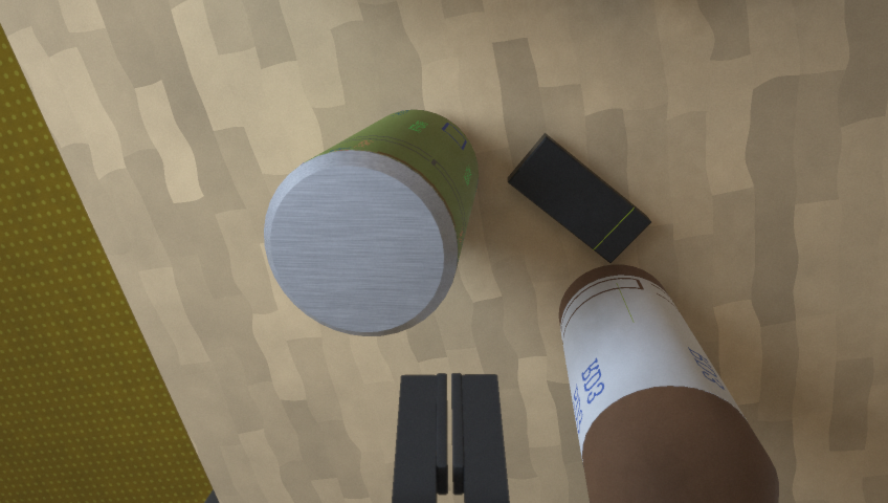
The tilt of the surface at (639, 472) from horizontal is 65 degrees.
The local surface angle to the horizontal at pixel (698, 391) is 89 degrees.
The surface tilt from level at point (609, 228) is 0 degrees.
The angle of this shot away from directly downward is 22 degrees.
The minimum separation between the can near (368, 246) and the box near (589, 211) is 15 millimeters.
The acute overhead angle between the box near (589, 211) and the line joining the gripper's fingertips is 38 degrees.
